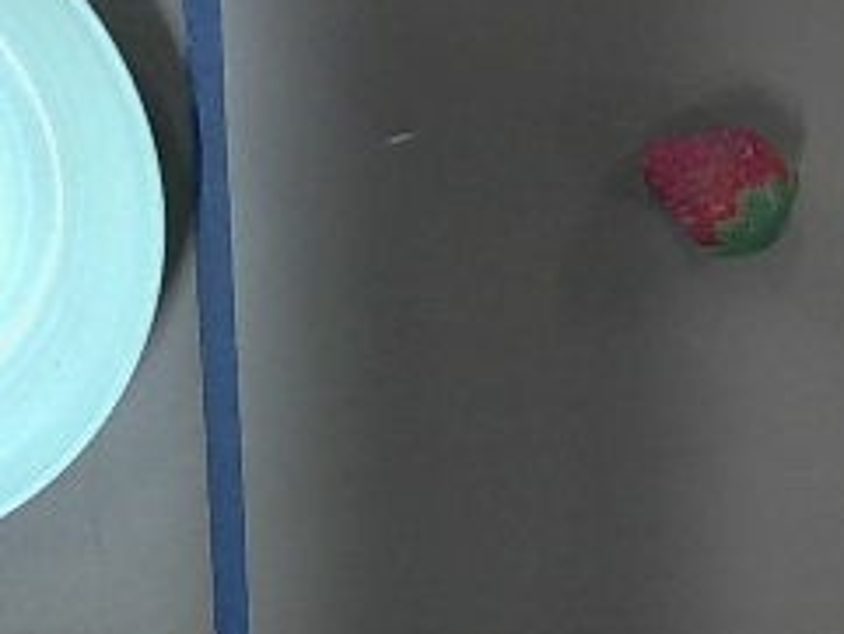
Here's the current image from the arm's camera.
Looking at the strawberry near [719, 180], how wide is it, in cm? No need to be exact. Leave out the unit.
4

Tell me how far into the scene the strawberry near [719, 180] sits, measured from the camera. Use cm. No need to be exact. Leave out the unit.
41

